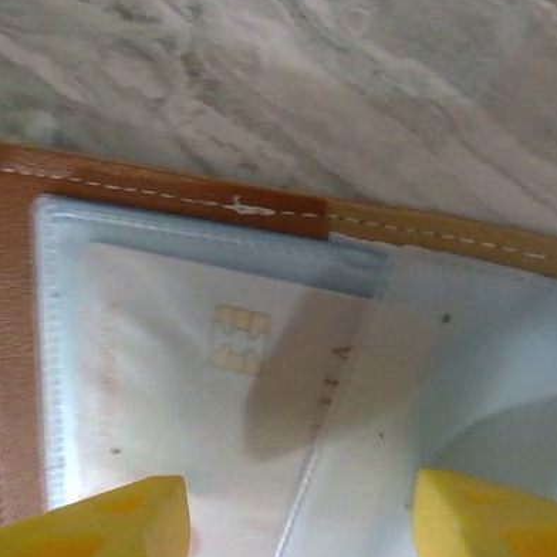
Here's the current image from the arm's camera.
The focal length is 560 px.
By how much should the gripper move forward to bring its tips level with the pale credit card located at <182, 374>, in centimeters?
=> 1.5 centimeters
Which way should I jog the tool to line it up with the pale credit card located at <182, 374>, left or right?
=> left
